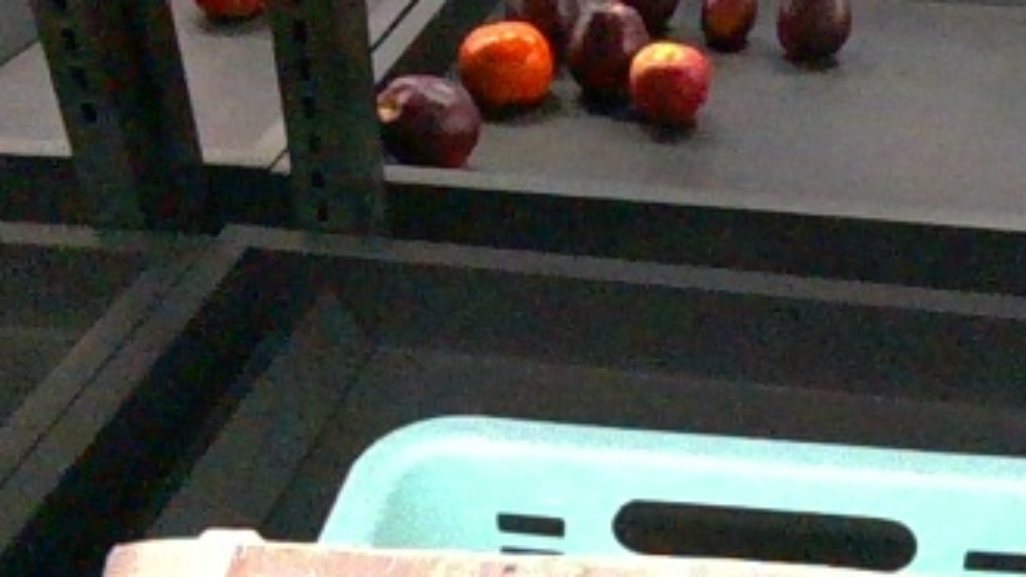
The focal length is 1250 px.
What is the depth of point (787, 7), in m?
1.303
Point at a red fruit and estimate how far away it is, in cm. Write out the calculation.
Position in the image: (668, 76)
Edge pixels: (670, 42), (670, 126)
Apparent size = 126 - 42 = 84 px
Real size ≈ 7.8 cm
Depth = focal length · real size / apparent size = 1250 · 7.8 / 84 = 116.1 cm
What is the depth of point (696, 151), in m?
1.129
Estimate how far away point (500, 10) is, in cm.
138.5
